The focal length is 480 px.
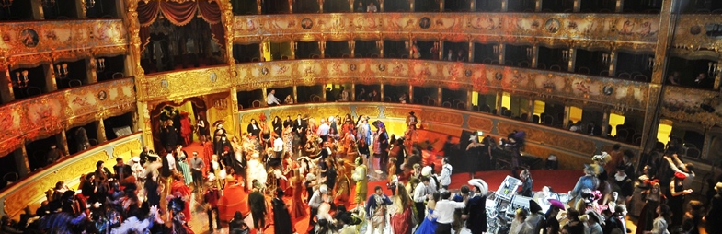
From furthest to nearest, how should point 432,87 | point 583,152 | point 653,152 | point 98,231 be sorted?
point 432,87
point 583,152
point 653,152
point 98,231

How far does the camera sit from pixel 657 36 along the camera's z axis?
50.0 feet

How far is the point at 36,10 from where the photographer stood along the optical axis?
15437 mm

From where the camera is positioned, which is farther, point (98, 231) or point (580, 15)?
point (580, 15)

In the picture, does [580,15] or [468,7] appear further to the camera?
[468,7]

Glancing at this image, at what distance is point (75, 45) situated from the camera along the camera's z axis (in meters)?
16.4

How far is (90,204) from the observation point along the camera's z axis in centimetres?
1381

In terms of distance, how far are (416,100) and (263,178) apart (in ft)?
34.5

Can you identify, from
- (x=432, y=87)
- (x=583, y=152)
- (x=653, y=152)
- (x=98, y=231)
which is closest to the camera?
(x=98, y=231)

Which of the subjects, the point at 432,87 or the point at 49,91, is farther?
the point at 432,87

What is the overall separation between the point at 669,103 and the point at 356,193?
10.8 m

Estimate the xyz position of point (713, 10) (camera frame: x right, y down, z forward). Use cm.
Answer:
(1089, -328, 1438)

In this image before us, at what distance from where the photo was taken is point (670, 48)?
14.7m

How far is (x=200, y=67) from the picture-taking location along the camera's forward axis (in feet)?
67.7

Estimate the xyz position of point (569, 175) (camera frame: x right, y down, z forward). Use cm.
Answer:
(739, 207, 1672)

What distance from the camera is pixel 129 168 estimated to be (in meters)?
15.3

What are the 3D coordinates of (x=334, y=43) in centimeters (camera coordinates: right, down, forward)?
(-134, -369, 2407)

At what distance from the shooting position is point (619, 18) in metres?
16.0

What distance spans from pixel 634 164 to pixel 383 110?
11.1 metres

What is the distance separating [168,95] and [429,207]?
1346 centimetres

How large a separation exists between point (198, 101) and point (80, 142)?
5722 millimetres

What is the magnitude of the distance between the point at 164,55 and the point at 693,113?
20.5 meters

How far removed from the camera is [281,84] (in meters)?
23.0
